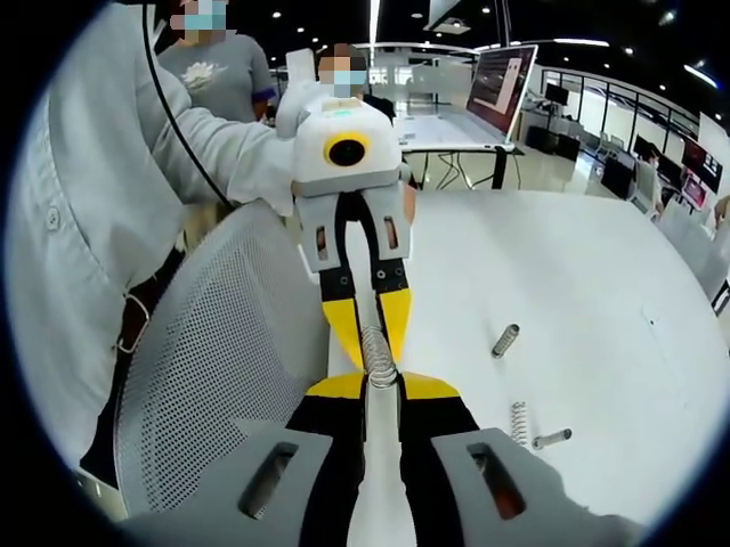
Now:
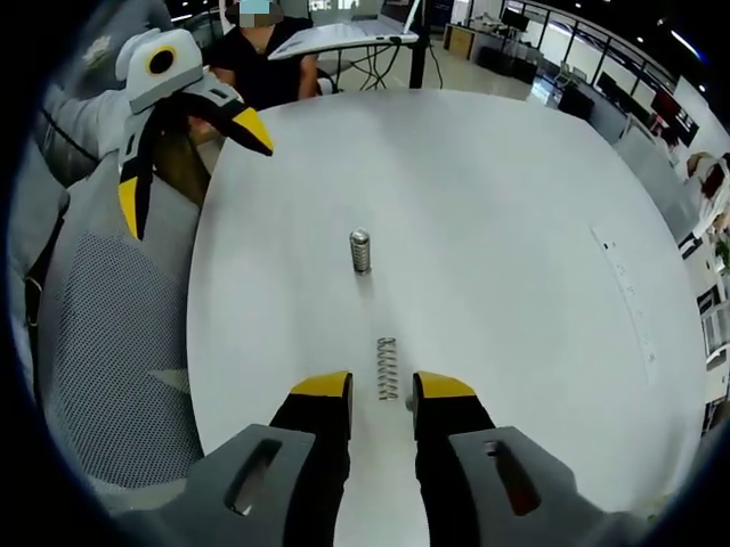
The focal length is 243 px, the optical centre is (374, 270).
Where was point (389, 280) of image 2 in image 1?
[517, 360]
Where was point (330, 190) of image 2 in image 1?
[463, 285]
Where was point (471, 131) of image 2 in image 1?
[553, 233]
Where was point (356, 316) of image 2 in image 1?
[497, 386]
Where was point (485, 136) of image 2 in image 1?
[563, 236]
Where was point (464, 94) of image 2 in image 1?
[540, 192]
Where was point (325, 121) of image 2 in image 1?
[440, 216]
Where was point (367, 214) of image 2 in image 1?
[496, 308]
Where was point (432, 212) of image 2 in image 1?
[539, 307]
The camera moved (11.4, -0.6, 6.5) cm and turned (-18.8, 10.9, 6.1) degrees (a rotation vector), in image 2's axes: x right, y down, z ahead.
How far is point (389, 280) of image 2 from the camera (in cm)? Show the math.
Same point in image 1: (517, 360)
Lens distortion: too large to triangulate
Estimated depth ≈ 22.5 cm
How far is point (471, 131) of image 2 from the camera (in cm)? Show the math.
Same point in image 1: (553, 233)
Lens distortion: too large to triangulate
Estimated depth ≈ 36.2 cm
